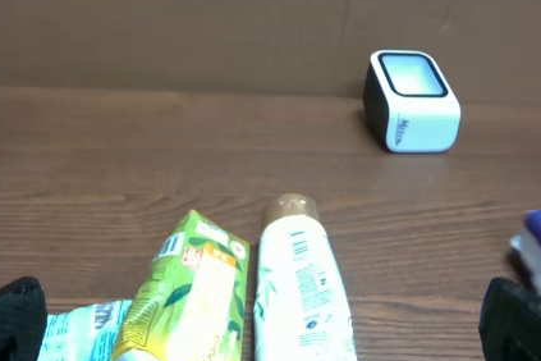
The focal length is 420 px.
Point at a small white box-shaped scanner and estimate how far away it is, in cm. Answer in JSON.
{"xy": [409, 100], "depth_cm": 47.9}
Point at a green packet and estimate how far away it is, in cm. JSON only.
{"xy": [179, 344], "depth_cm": 22.2}
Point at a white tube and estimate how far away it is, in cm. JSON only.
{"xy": [303, 333], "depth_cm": 23.7}
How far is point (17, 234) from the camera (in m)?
0.343
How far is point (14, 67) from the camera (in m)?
0.606
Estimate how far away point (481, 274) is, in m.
0.336
